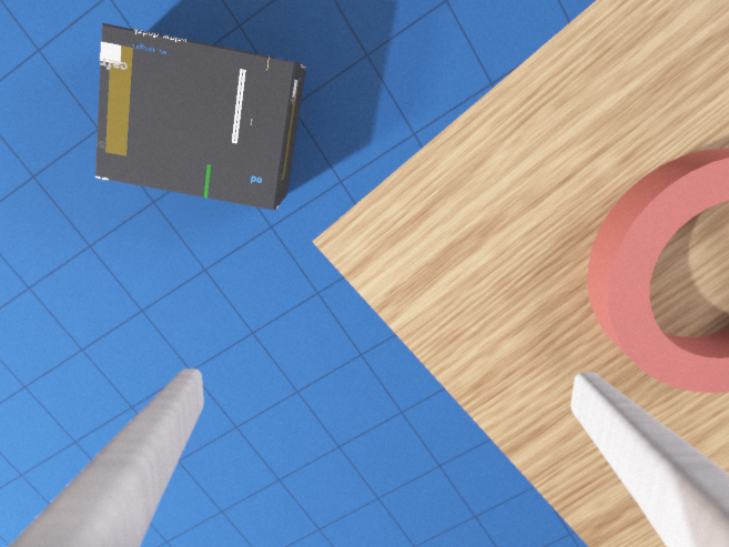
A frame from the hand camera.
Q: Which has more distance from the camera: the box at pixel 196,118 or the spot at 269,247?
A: The more distant is the spot at 269,247.
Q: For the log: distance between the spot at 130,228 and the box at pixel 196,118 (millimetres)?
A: approx 83 millimetres
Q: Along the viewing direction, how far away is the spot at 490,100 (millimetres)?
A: I'd estimate 248 millimetres.
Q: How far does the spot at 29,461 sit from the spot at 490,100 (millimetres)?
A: They're about 310 millimetres apart.
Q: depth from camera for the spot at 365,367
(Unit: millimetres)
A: Roughly 289 millimetres from the viewpoint.
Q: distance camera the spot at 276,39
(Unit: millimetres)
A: 240 millimetres or so.
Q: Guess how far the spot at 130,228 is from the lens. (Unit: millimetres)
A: Close to 265 millimetres.
